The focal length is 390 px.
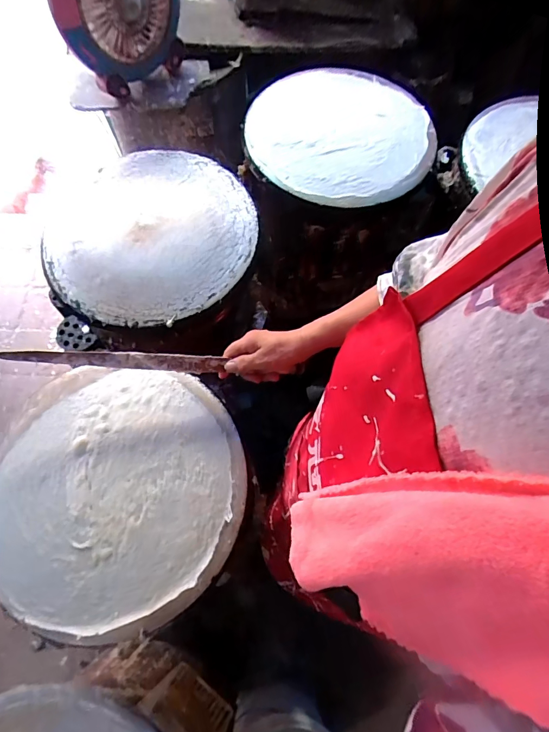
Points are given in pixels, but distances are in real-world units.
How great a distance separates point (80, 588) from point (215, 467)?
0.225 metres

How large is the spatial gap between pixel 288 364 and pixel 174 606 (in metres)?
0.347

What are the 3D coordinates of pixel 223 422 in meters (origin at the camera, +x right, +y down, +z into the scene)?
(-0.076, 0.085, 0.594)

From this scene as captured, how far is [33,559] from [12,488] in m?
0.101

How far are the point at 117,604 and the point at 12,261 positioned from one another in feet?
5.486

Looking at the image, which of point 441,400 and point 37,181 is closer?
point 441,400

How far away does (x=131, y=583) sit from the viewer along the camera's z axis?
0.512m

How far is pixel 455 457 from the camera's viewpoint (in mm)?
230

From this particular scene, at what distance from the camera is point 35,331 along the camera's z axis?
1.566 metres

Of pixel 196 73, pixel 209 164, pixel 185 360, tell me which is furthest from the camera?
pixel 196 73

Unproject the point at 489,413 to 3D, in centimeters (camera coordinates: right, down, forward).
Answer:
(11.5, 2.5, 21.2)

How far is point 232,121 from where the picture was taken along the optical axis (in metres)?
1.018

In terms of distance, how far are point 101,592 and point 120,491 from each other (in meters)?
0.125

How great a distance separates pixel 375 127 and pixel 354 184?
0.158m

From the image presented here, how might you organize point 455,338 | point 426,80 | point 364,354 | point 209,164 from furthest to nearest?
1. point 426,80
2. point 209,164
3. point 364,354
4. point 455,338

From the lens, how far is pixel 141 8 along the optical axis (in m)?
0.737

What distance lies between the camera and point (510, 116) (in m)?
0.825

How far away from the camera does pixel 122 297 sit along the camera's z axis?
653 mm

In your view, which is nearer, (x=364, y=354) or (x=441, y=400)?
(x=441, y=400)

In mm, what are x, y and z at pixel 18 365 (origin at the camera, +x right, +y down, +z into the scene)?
(-973, -1, 1499)

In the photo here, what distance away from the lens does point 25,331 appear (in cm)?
155.9

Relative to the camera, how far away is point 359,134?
0.785 m

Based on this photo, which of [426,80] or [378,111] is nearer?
[378,111]
